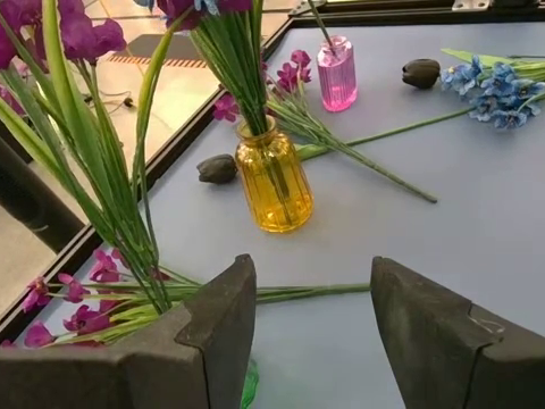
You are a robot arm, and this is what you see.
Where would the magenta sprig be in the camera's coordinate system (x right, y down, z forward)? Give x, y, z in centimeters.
-17.2, 9.3, 30.4
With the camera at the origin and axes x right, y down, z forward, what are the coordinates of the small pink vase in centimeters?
6.8, -16.9, 46.1
